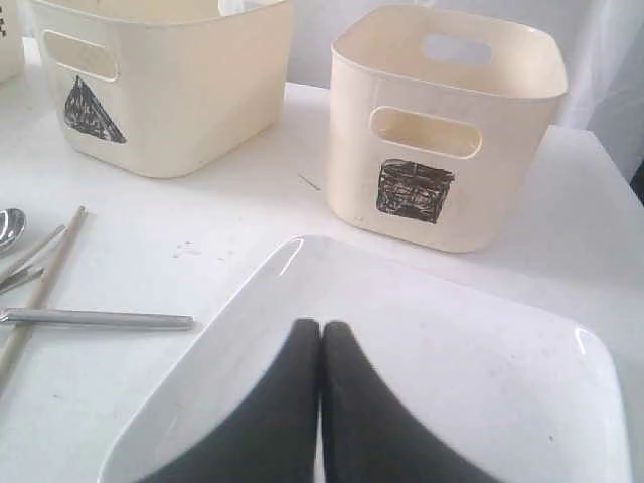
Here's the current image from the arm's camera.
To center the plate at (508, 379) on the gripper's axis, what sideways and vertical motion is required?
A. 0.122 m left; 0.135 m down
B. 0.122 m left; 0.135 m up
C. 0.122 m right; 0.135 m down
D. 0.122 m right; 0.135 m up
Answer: C
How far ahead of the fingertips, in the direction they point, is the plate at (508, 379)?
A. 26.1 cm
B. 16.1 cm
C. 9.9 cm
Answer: B
